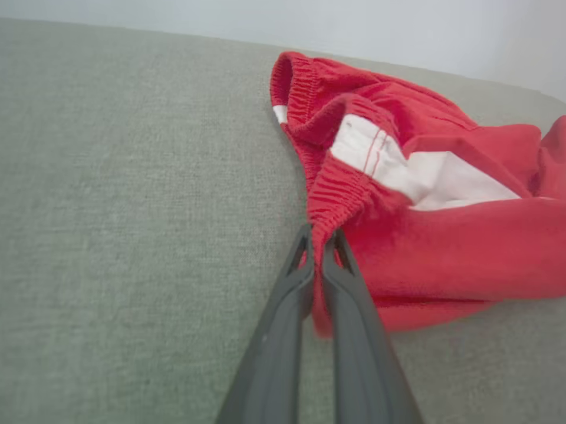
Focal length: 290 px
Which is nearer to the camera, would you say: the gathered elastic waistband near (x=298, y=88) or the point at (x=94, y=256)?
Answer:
point at (x=94, y=256)
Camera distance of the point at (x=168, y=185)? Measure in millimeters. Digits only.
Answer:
165
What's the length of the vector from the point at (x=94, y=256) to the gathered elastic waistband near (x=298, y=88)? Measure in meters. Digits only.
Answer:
0.156
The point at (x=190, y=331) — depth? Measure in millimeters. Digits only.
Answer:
121
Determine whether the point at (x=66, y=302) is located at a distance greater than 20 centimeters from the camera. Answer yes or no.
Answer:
No.
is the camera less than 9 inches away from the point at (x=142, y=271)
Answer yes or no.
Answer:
Yes.
